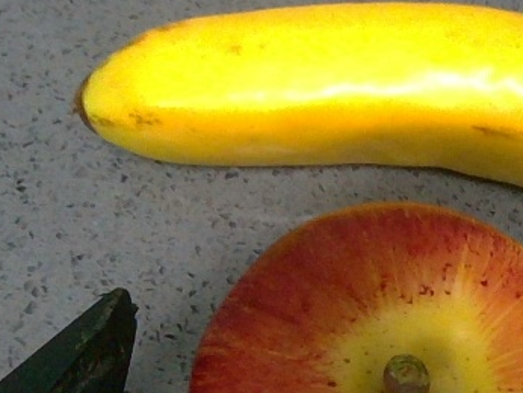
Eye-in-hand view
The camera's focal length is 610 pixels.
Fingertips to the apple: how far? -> The apple is 23mm away.
